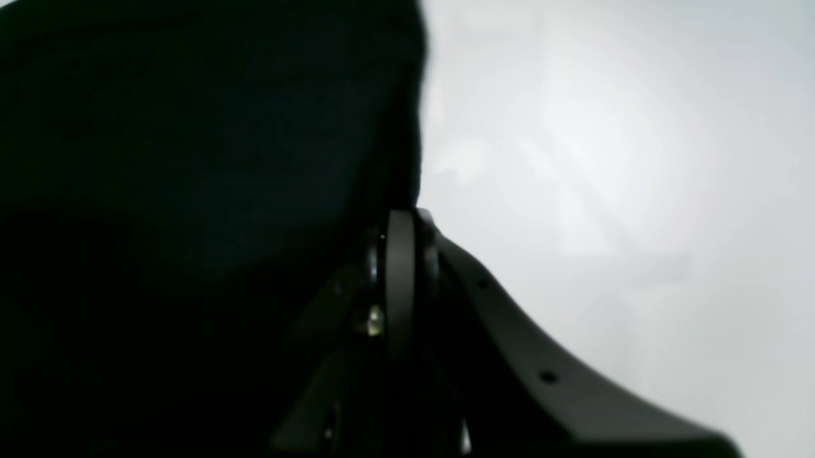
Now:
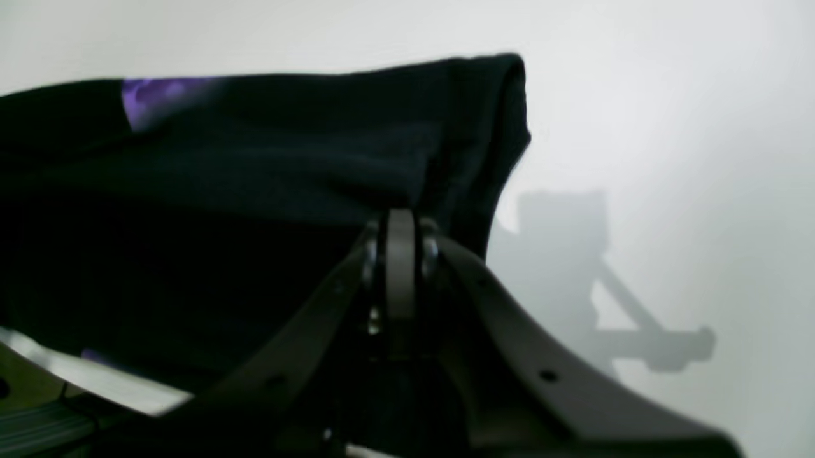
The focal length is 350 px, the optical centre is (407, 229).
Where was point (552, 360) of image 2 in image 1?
on the gripper
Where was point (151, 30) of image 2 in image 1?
out of view
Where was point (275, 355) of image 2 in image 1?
on the gripper
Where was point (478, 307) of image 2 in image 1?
on the gripper
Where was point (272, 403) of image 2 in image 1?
on the gripper
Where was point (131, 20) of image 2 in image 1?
out of view
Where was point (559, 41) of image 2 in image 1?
out of view
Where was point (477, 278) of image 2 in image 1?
on the gripper
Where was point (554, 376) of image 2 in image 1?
on the gripper
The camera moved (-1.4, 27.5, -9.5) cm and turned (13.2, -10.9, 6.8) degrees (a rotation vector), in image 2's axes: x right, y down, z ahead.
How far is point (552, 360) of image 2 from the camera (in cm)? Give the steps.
Match in image 1: it moves with the camera, so can't triangulate
Depth by eye ~ 5.9 cm
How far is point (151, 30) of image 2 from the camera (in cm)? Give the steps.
Match in image 1: out of view, so can't triangulate
Depth by eye ~ 24.5 cm
